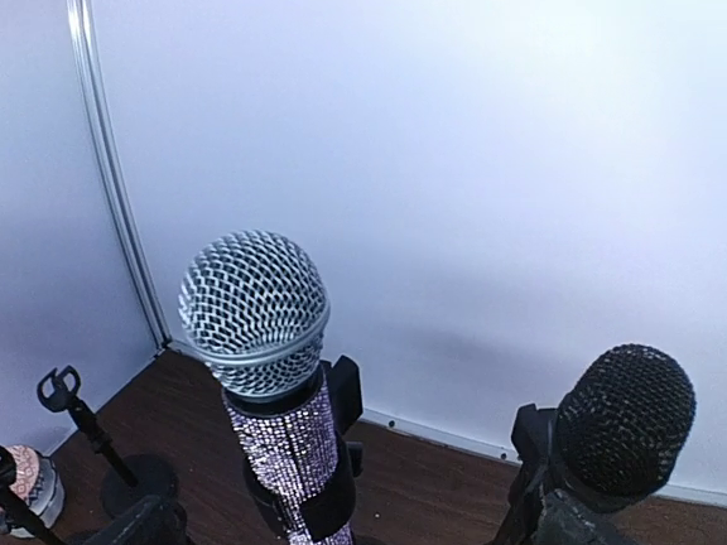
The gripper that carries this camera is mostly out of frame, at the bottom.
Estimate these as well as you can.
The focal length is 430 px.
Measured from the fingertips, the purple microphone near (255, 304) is 66 mm away.
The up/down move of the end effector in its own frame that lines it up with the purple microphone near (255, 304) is 36 mm up.
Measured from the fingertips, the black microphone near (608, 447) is 80 mm away.
